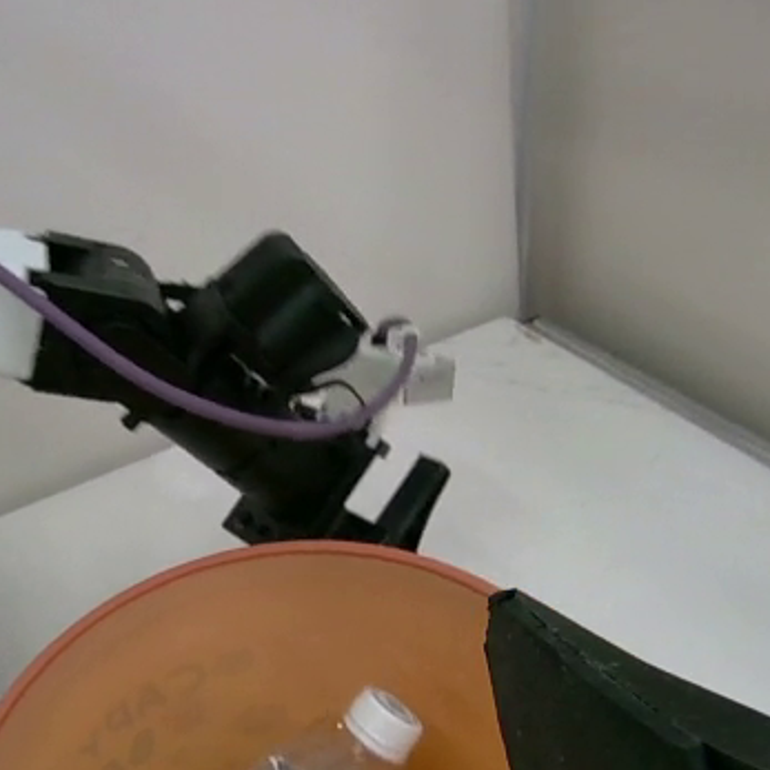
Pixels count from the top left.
How wide is the white bottle cap where the fingers would close on it (mm)? ~30 millimeters
What's the distance from my viewpoint to the white bottle cap (mm)? ~363 millimeters
